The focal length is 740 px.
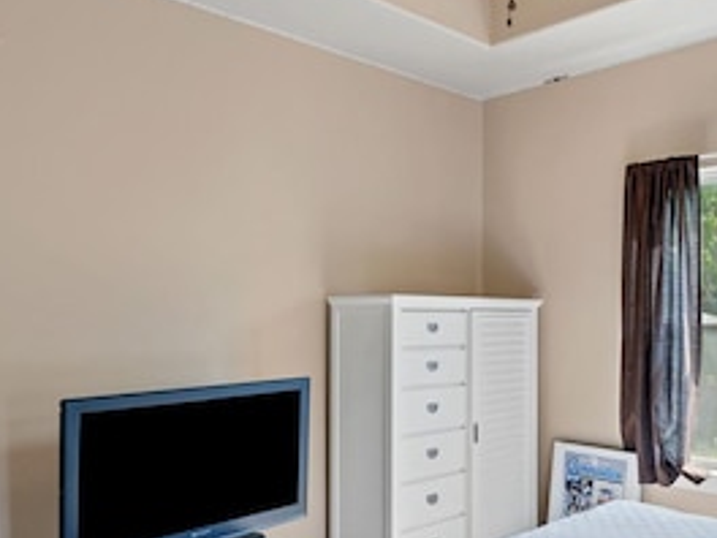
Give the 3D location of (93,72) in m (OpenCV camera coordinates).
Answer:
(-0.96, -0.72, 3.12)

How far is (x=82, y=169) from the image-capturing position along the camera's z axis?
10.1ft

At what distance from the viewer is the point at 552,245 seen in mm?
3966

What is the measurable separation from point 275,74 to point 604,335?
2.02 meters

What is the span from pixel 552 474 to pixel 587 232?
1308 mm

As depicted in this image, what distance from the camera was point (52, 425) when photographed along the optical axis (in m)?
2.91

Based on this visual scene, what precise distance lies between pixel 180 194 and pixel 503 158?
1889mm

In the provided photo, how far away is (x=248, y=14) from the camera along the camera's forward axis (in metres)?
3.45

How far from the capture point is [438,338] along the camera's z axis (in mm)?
3467

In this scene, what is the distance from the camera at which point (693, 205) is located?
3.27 meters

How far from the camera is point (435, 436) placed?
3.44 m

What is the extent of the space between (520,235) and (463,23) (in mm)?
1219

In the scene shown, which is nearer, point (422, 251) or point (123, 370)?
point (123, 370)

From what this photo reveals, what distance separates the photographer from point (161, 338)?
10.4 ft

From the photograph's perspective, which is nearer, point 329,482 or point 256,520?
point 256,520

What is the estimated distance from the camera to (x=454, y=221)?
4.25 m

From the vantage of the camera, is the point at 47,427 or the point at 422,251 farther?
the point at 422,251

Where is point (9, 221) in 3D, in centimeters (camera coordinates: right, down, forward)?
(-119, -15, 290)

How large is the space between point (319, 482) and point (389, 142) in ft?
5.82

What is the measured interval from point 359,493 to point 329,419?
1.29 feet

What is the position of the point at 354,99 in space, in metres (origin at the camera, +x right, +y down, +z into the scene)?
(0.02, -0.83, 3.87)
